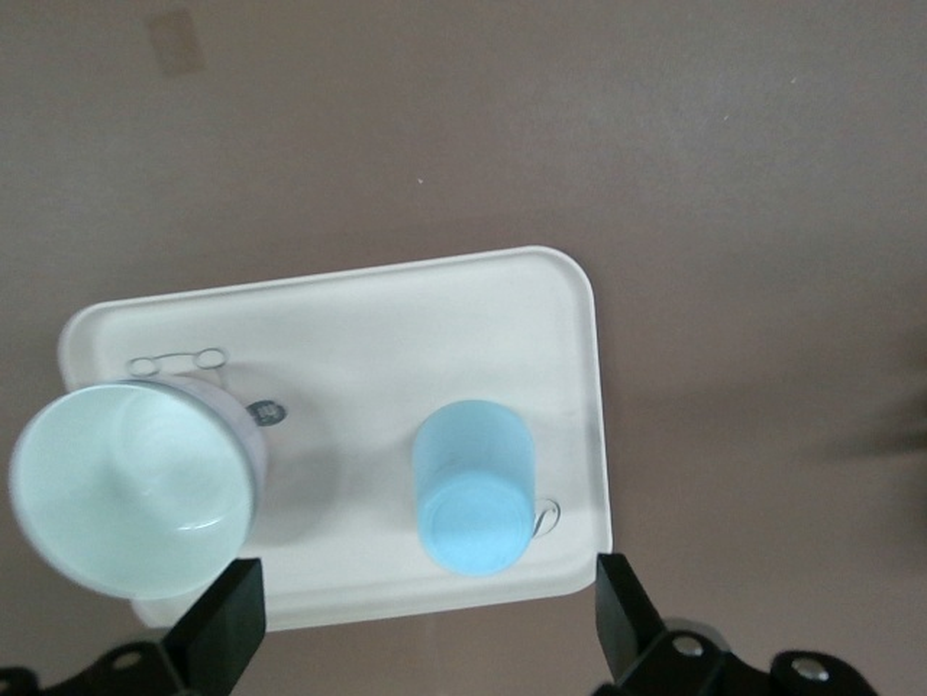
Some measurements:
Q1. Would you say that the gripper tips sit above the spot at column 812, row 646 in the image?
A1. yes

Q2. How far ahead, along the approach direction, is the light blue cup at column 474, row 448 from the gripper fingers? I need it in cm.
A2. approx. 12.5 centimetres

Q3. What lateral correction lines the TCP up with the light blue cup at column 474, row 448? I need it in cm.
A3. right by 1.3 centimetres

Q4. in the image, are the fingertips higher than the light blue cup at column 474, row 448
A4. no

